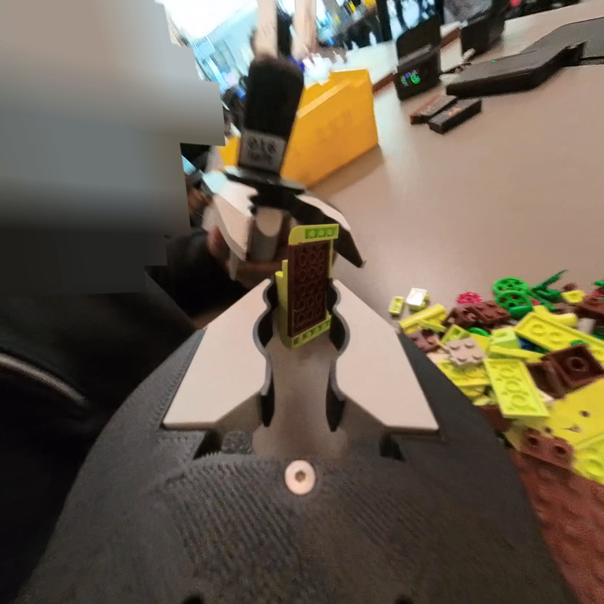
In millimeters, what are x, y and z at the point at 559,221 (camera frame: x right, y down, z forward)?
(192, -60, 189)

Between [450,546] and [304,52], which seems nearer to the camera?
[450,546]

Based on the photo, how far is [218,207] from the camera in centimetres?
15.1

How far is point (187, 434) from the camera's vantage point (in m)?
0.061

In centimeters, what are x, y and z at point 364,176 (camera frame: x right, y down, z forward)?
(9.3, -18.7, 37.9)

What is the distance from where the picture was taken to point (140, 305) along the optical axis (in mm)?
249

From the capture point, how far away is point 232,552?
0.134 feet

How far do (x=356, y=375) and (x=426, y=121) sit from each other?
0.471 m

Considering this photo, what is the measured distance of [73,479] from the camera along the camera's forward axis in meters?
0.153

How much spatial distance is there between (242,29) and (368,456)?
638.5cm

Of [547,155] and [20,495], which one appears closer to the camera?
[20,495]

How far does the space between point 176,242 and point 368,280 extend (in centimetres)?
25.3

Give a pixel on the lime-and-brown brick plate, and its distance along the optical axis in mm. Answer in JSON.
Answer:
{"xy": [309, 287], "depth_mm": 137}

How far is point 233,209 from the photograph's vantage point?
0.472 feet

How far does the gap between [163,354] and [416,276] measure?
9.69 inches

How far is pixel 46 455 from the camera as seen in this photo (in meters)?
0.146

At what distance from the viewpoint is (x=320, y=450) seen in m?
0.168

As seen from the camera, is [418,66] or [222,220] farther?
[418,66]
